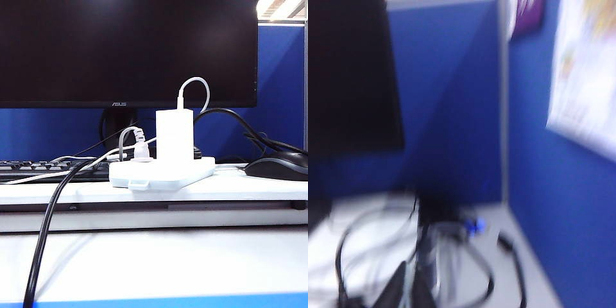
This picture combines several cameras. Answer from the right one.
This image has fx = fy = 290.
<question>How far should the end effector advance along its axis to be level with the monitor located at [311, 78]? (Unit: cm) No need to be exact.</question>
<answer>roughly 38 centimeters</answer>
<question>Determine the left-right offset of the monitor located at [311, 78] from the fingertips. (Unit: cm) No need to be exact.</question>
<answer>19 centimeters left</answer>
